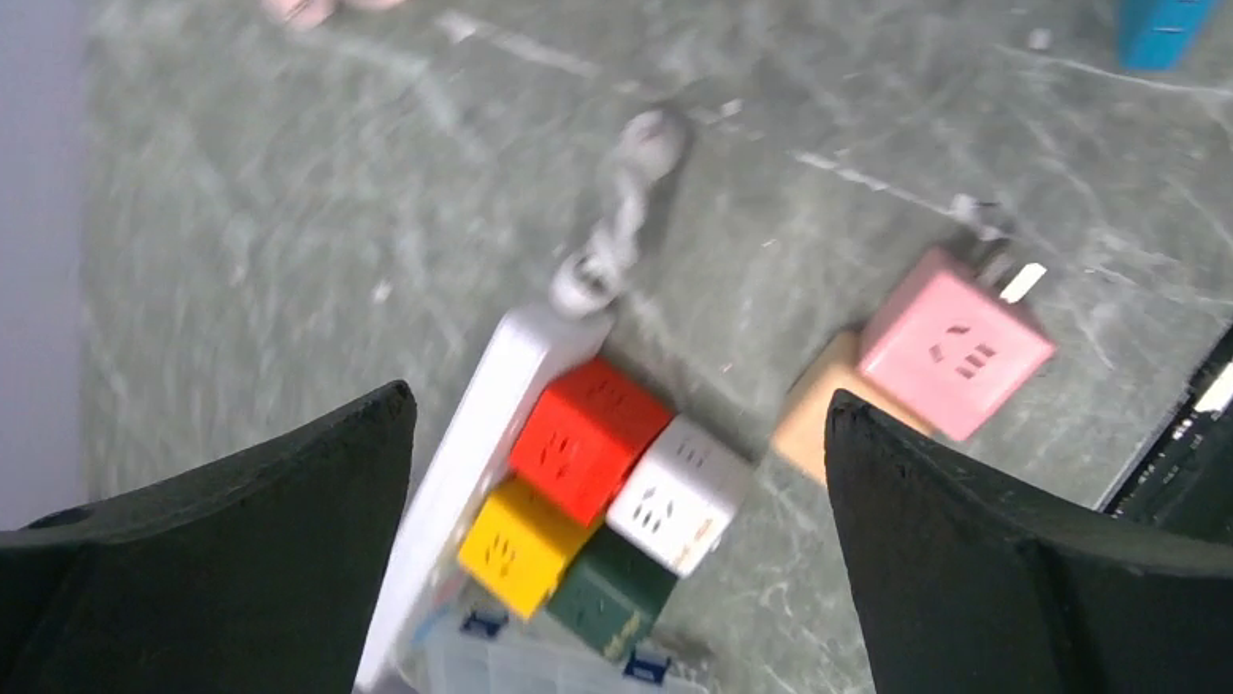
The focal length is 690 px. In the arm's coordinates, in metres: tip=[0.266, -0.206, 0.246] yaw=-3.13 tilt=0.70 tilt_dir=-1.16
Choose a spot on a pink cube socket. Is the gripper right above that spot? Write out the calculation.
Pink cube socket: at (954, 346)
Spot straight below the gripper: (773, 246)
Gap right in the image ≈ 0.089 m
Gap up in the image ≈ -0.030 m
Image right, in the arm's axes = (cos(yaw), sin(yaw)) = (cos(-3.13), sin(-3.13)) = (-1.000, -0.012)
Image up, in the arm's axes = (-sin(yaw), cos(yaw)) = (0.012, -1.000)
Move = gap right × image right + gap up × image up = 0.089 × (-1.000, -0.012) + (-0.030) × (0.012, -1.000) = (-0.089, 0.029) m
New position = tip + move = (0.266, -0.206) + (-0.089, 0.029) = (0.177, -0.177) m
Length of the move = √((-0.089)² + 0.029²) = 0.094 m
Lined up (within 0.02 m)? 0.094 ≥ 0.02, so no
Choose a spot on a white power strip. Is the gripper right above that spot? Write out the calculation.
White power strip: at (544, 344)
Spot straight below the gripper: (773, 246)
Gap right in the image ≈ -0.099 m
Gap up in the image ≈ -0.044 m
Image right, in the arm's axes = (cos(yaw), sin(yaw)) = (cos(-3.13), sin(-3.13)) = (-1.000, -0.012)
Image up, in the arm's axes = (-sin(yaw), cos(yaw)) = (0.012, -1.000)
Move = gap right × image right + gap up × image up = -0.099 × (-1.000, -0.012) + (-0.044) × (0.012, -1.000) = (0.098, 0.045) m
New position = tip + move = (0.266, -0.206) + (0.098, 0.045) = (0.364, -0.161) m
Length of the move = √(0.098² + 0.045²) = 0.108 m
Lined up (within 0.02 m)? 0.108 ≥ 0.02, so no
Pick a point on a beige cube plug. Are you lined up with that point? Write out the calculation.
Beige cube plug: at (834, 373)
Spot straight below the gripper: (773, 246)
Gap right in the image ≈ 0.039 m
Gap up in the image ≈ -0.049 m
Image right, in the arm's axes = (cos(yaw), sin(yaw)) = (cos(-3.13), sin(-3.13)) = (-1.000, -0.012)
Image up, in the arm's axes = (-sin(yaw), cos(yaw)) = (0.012, -1.000)
Move = gap right × image right + gap up × image up = 0.039 × (-1.000, -0.012) + (-0.049) × (0.012, -1.000) = (-0.040, 0.049) m
New position = tip + move = (0.266, -0.206) + (-0.040, 0.049) = (0.226, -0.157) m
Length of the move = √((-0.040)² + 0.049²) = 0.063 m
Lined up (within 0.02 m)? 0.063 ≥ 0.02, so no
